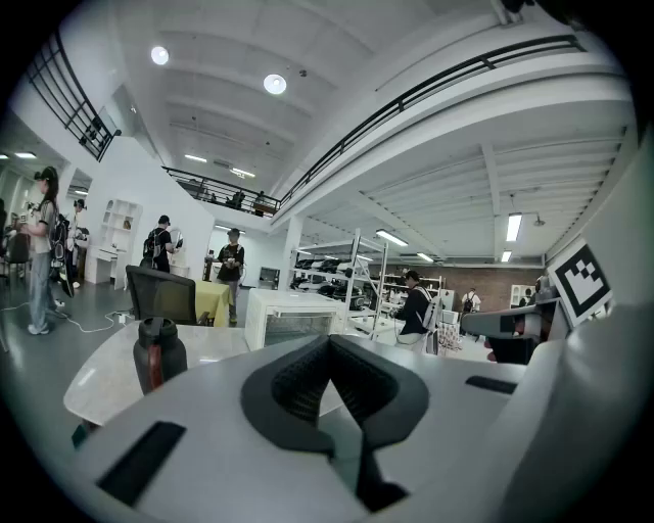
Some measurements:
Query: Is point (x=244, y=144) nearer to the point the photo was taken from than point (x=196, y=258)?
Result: no
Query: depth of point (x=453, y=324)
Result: The distance between the lens and point (x=453, y=324) is 2.67 m.
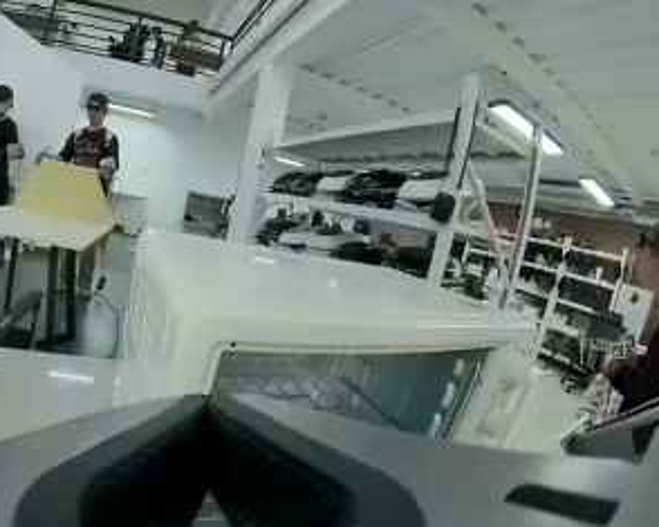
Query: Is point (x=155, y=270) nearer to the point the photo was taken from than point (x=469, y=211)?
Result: yes
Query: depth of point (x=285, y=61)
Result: The distance between the lens and point (x=285, y=61) is 2.62 m.
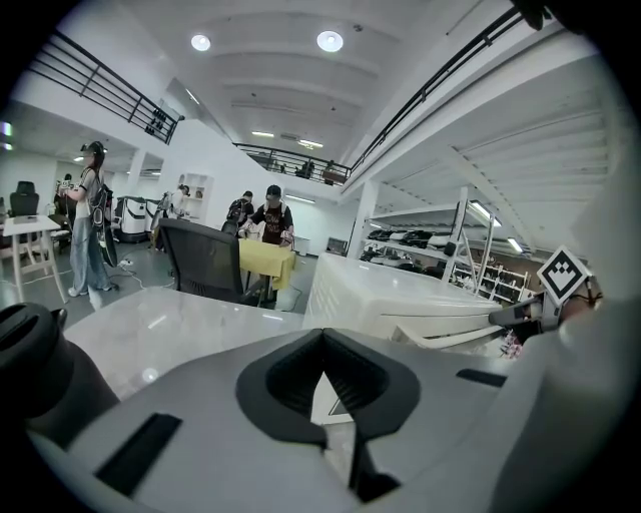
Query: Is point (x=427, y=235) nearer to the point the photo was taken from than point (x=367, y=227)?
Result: yes
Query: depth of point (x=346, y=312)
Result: The distance between the lens and point (x=346, y=312) is 0.17 m.
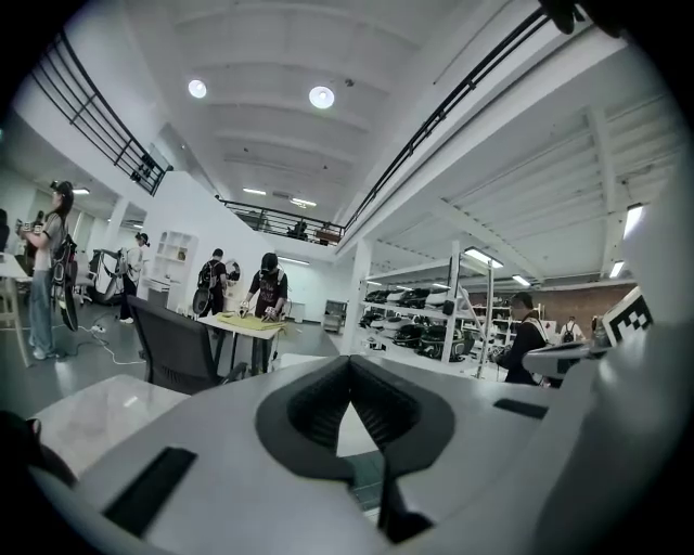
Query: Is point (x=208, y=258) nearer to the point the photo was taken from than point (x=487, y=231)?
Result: no
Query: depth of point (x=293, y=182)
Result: The distance between the lens and point (x=293, y=182) is 5.73 m.
